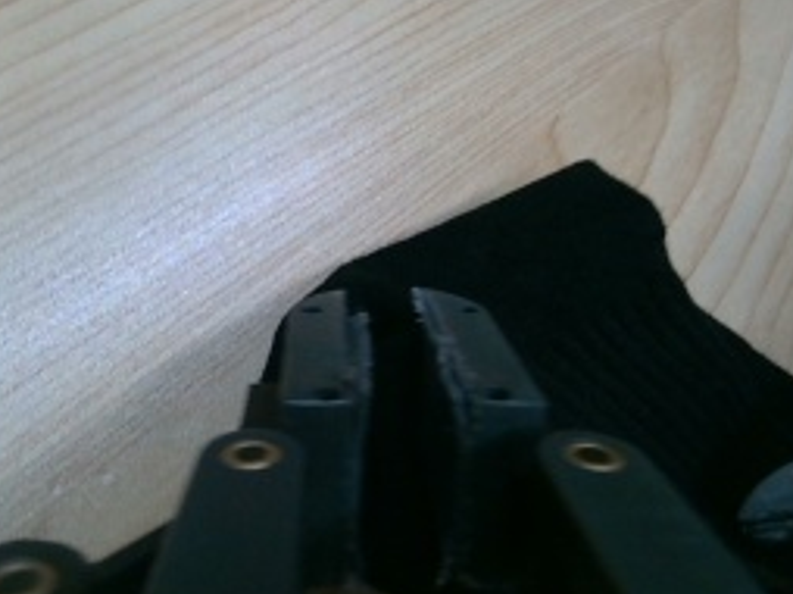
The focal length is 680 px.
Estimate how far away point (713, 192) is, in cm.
16.4
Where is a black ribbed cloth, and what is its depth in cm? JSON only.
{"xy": [654, 379], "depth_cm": 12.2}
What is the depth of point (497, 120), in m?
0.15
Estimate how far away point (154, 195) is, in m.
0.12
